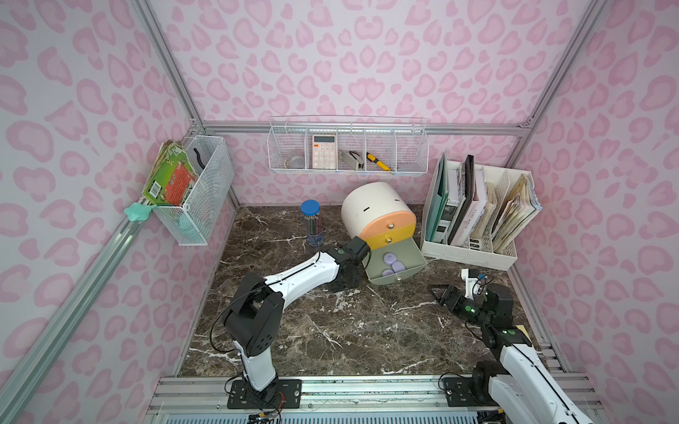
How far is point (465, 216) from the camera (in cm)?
85.8
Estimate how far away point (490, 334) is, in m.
0.628
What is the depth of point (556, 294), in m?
0.890
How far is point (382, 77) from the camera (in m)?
0.861
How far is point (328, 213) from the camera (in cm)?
120.4
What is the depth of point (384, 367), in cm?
79.9
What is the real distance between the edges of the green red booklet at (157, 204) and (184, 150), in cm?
17.5
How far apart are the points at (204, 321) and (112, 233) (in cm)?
41.1
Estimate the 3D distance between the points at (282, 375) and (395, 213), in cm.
60.5
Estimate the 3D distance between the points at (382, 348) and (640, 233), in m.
0.731
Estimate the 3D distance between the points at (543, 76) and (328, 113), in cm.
71.5
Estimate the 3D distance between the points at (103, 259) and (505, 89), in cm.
122.9
